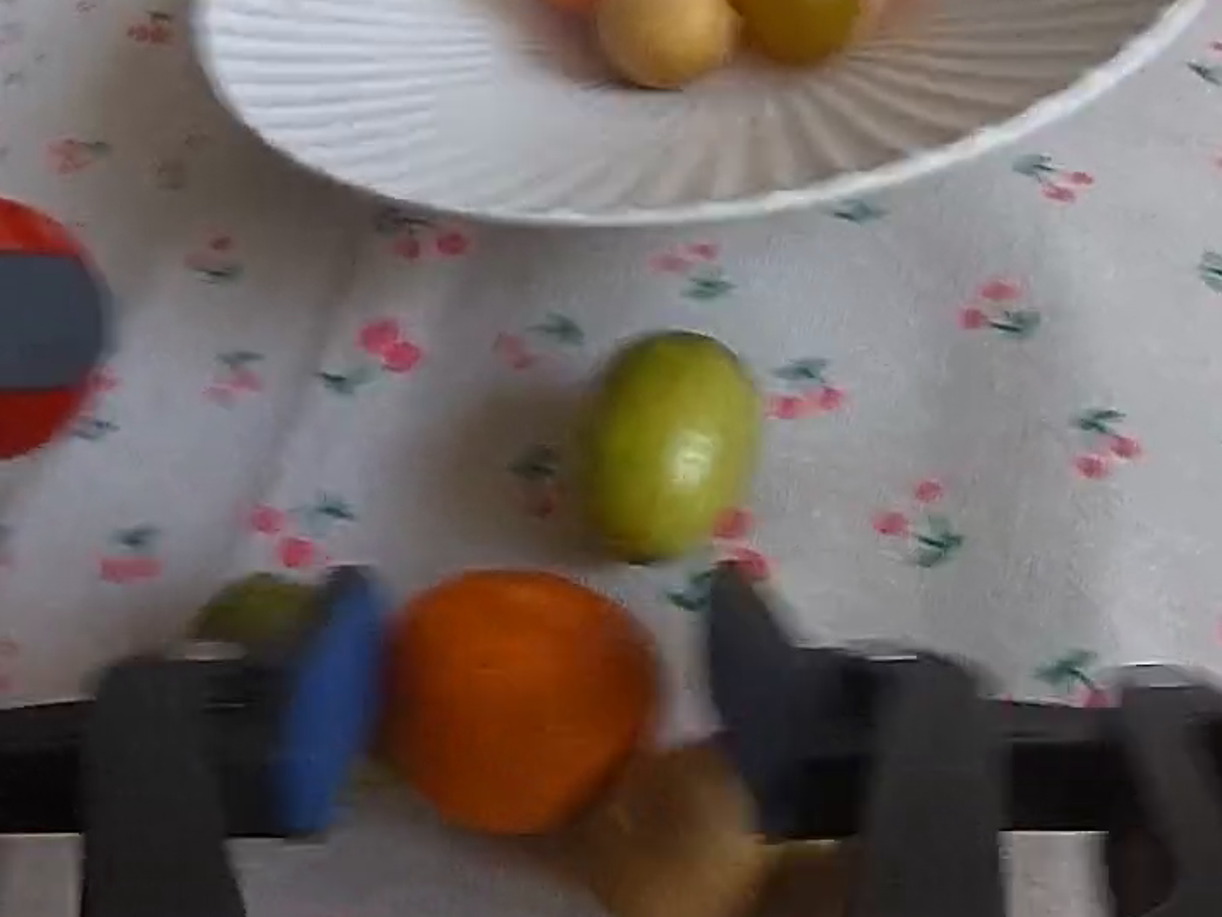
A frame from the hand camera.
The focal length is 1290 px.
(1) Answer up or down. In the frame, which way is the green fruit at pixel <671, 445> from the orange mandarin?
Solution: up
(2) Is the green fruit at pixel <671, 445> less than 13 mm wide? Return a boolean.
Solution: false
